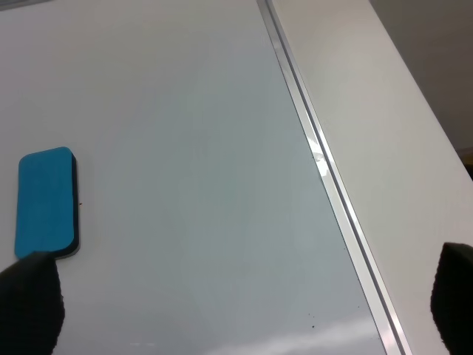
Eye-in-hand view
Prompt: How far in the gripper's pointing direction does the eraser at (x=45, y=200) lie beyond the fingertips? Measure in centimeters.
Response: 26.8 cm

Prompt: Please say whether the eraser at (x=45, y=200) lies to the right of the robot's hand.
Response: No

